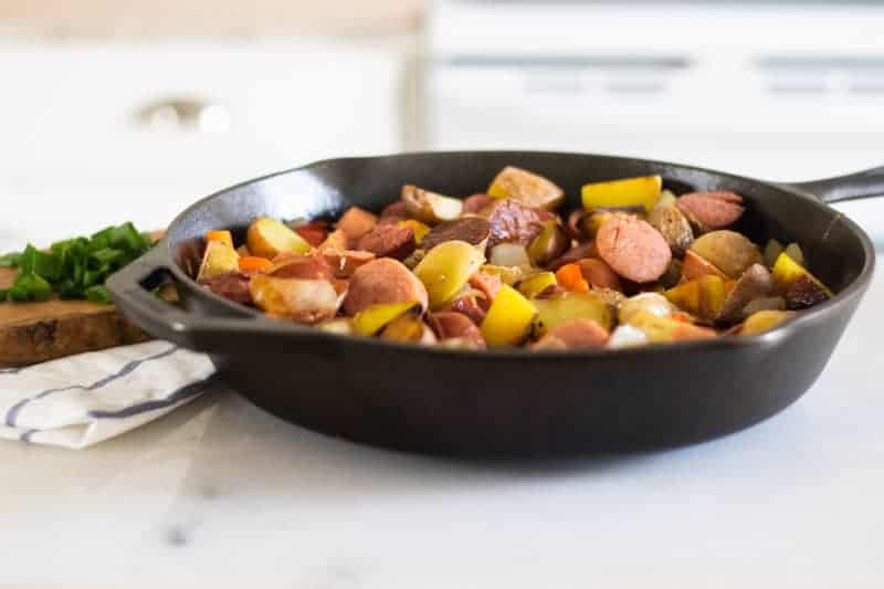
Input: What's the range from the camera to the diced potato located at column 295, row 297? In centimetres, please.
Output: 74.7 cm.
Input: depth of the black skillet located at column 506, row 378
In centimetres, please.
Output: 66.1 cm.
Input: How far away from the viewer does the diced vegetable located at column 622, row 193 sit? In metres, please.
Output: 0.947 m.
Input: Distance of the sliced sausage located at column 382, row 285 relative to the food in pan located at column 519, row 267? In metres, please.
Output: 0.132 m.
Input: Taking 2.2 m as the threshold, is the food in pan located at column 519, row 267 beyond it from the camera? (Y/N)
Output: N.
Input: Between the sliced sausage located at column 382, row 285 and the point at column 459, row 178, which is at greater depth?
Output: The point at column 459, row 178.
